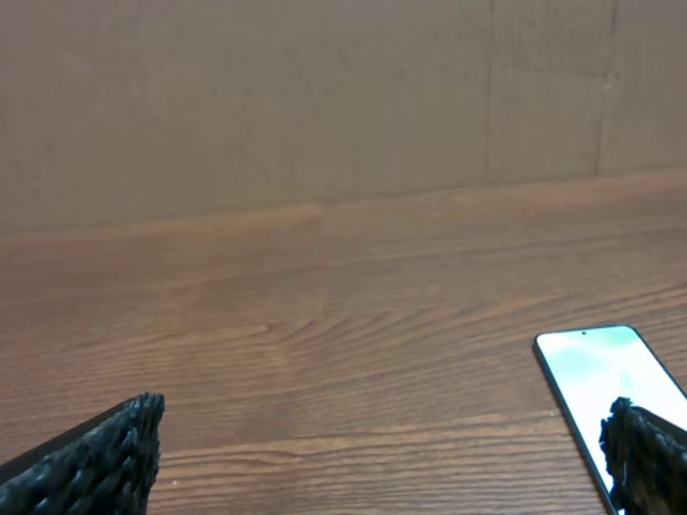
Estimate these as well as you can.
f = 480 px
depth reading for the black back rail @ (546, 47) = not in the image
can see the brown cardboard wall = yes
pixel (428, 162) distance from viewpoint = 0.587 meters
